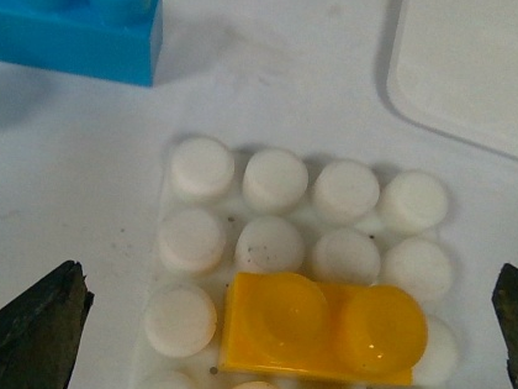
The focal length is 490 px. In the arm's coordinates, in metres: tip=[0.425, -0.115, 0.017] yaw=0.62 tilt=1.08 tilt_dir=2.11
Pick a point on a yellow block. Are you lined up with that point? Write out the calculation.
Yellow block: pixel (323, 326)
Going straight down, the gripper lands at: (234, 356)
Gap right in the picture ~ 0.025 m
Gap up in the picture ~ 0.006 m
Picture right, in the arm's axes = (cos(yaw), sin(yaw)) = (cos(0.62), sin(0.62)) = (0.814, 0.581)
Picture up, in the arm's axes = (-sin(yaw), cos(yaw)) = (-0.581, 0.814)
Move = gap right * picture right + gap up * picture up = 0.025 * (0.814, 0.581) + 0.006 * (-0.581, 0.814) = (0.017, 0.019) m
Target = tip + move = (0.425, -0.115) + (0.017, 0.019) = (0.442, -0.096) m
Length of the move = sqrt(0.017**2 + 0.019**2) = 0.025 m
Lined up (within 0.02 m)? 0.025 >= 0.02, so no
